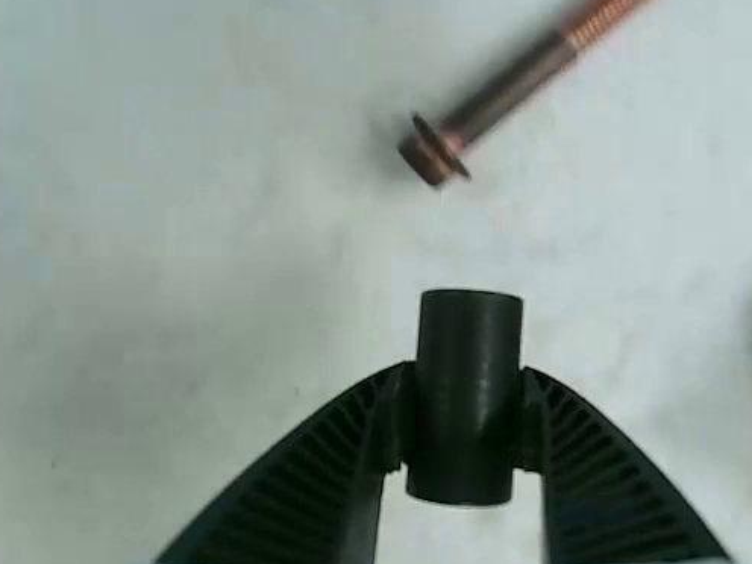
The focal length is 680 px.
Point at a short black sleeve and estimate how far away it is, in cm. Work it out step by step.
Location: (470, 373)
Endpoints: (457, 503), (473, 290)
Span in pixels = sqrt((473 - 457)^2 + (503 - 290)^2) = 214 px
Actual span: about 3.8 cm
Depth = focal length * actual span / span in pixels = 680 * 3.8 / 214 = 12.1 cm
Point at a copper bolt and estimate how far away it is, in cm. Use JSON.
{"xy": [538, 67], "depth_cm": 16.0}
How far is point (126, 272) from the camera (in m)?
0.181
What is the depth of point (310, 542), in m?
0.087
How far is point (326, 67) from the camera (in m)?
0.169
